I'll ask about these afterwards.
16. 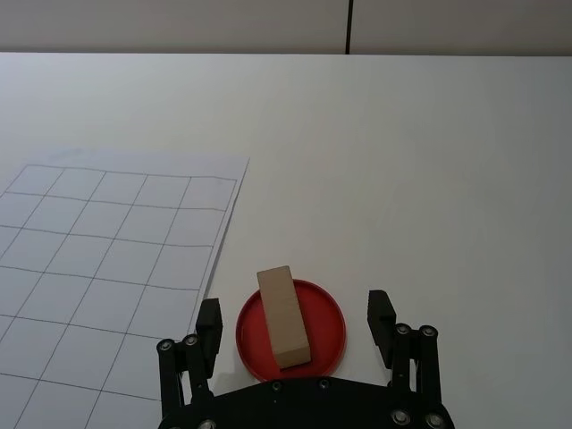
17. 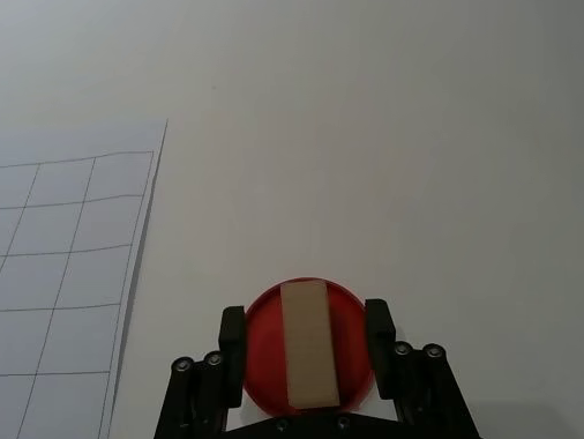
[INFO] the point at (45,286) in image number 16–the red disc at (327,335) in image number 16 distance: 20cm
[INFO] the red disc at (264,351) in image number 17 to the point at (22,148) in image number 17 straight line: 22cm
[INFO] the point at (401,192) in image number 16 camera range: 27cm
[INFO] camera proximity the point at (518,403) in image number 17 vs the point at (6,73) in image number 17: the point at (518,403) in image number 17
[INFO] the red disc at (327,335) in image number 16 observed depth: 21cm
